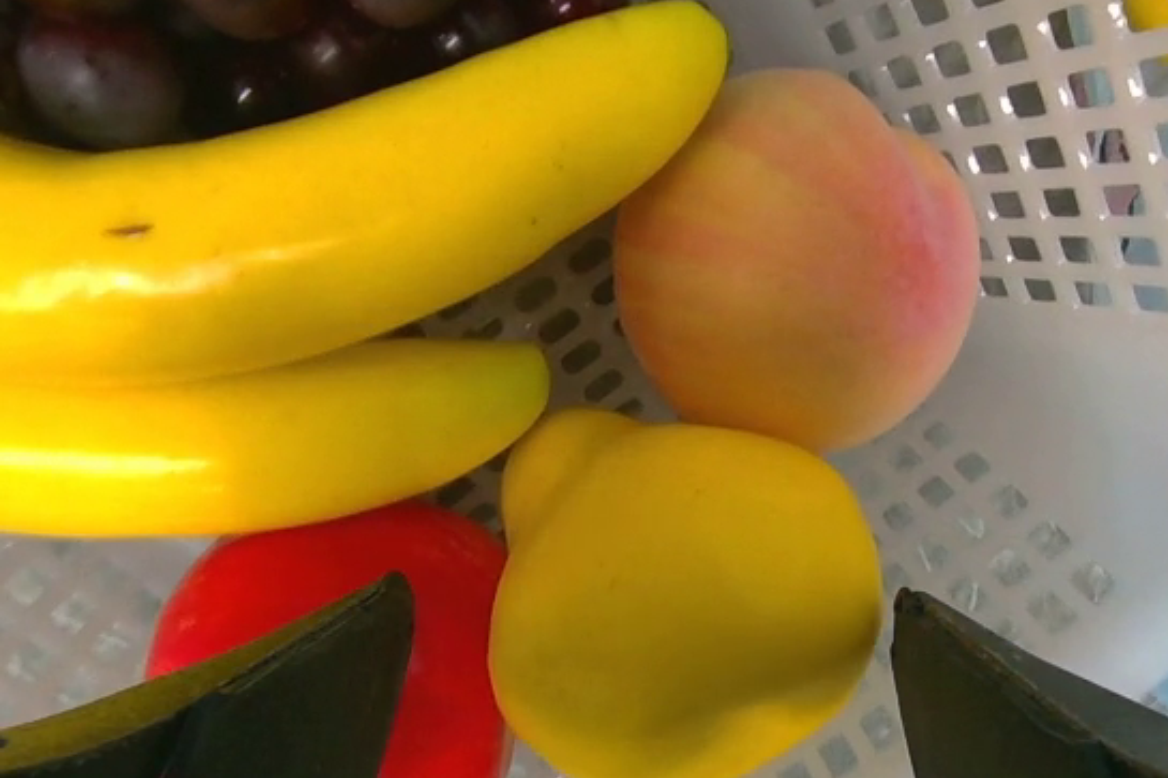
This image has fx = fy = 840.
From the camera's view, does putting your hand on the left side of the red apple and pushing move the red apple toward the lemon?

Yes.

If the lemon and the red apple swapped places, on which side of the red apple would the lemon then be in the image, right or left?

Left.

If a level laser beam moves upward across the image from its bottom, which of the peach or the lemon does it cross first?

The lemon.

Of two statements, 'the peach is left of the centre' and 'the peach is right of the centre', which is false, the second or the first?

The first.

